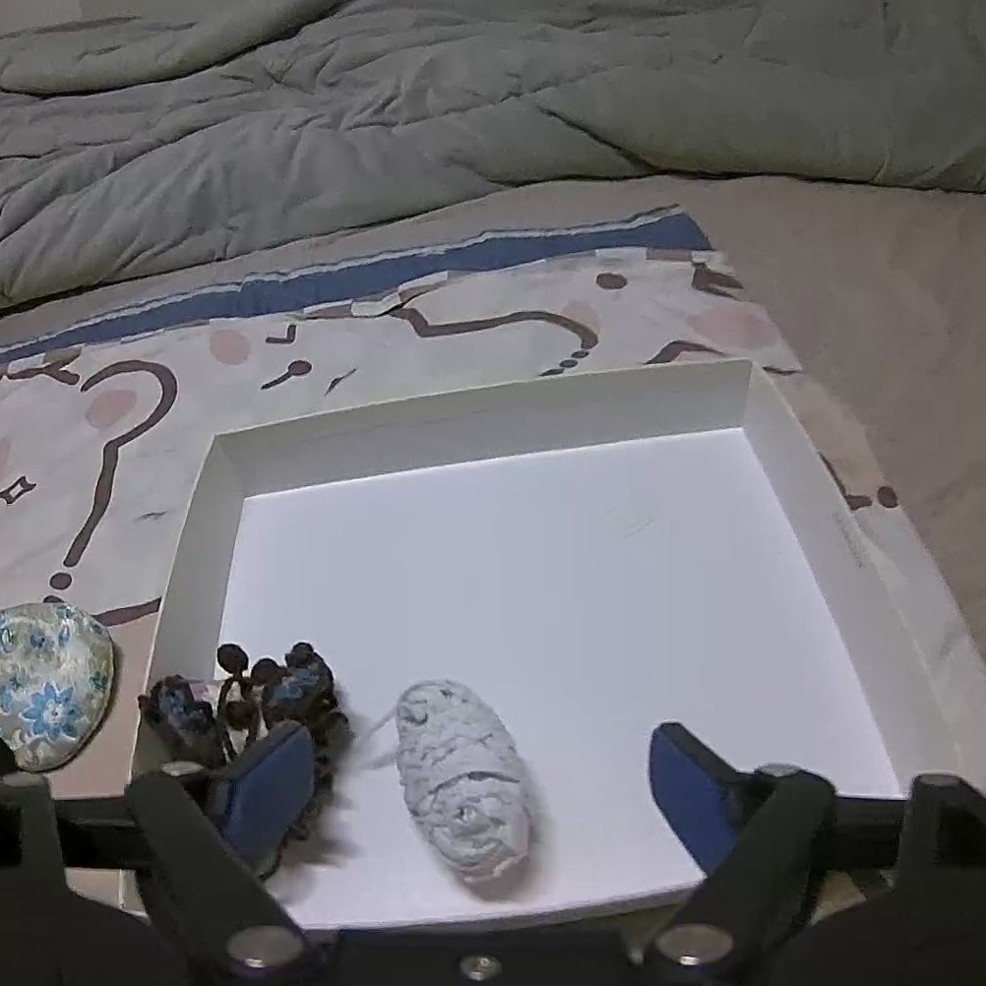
Work out which of the blue floral pouch and the pale grey yarn roll is closer to the camera.
Answer:
It looks like the pale grey yarn roll is nearer.
What depth does the camera see the grey-green duvet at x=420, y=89 at?
Answer:
I'd say 65.8 cm.
The white open box — depth?
Answer:
Close to 34.8 cm.
To pick up the pale grey yarn roll, how wide is it across?
Answer:
Best guess: 4.6 cm.
